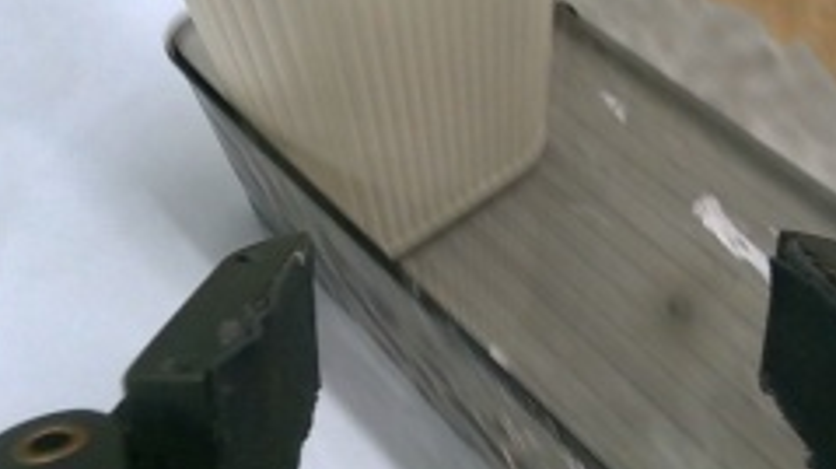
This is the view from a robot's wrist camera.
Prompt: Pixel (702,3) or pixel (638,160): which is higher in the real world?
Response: Pixel (702,3).

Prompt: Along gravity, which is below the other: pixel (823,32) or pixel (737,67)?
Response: Pixel (737,67).

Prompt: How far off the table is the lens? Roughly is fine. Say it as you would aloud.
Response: Twenty-one centimetres.

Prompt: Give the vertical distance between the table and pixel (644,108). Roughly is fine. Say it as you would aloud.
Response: Zero centimetres.

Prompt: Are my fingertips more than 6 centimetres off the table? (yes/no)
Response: Yes.

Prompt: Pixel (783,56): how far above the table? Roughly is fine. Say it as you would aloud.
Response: Four centimetres.

